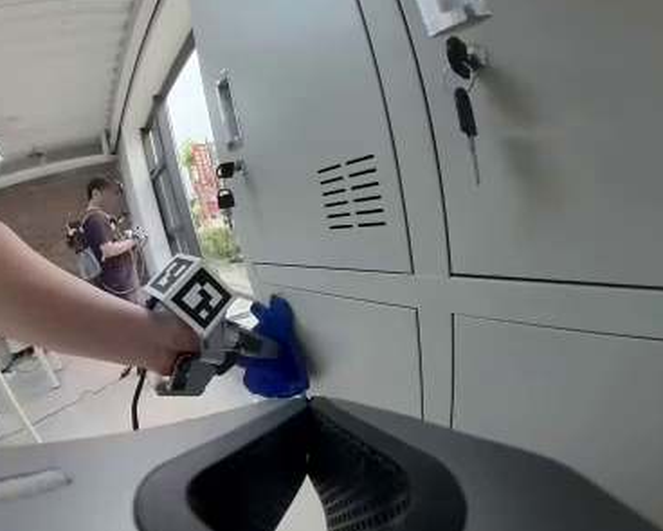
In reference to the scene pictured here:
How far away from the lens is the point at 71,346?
0.670ft

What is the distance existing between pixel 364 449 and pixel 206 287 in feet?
0.875

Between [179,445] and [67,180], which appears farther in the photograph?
[67,180]

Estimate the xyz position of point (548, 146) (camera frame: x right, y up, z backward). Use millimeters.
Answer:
(122, 66, -125)

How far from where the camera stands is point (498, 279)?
0.561 ft

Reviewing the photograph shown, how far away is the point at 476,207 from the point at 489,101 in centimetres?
6.6

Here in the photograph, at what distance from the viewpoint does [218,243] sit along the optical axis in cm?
245.4

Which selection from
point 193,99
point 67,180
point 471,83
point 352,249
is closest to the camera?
point 471,83

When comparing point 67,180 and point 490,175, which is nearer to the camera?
point 490,175

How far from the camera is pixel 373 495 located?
0.219ft

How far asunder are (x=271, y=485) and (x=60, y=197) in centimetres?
502.4

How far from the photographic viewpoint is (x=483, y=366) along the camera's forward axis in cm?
19.5

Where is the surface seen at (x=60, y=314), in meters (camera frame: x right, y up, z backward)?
(-0.262, -0.048, -0.191)

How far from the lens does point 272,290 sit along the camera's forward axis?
381 mm

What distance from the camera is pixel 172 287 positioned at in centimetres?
26.2

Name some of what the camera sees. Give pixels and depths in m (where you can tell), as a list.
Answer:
- cloth [278, 375]: 0.377 m
- locker doors [575, 80]
- person [108, 242]

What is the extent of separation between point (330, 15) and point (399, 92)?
0.321 ft

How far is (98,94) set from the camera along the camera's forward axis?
7.167 feet
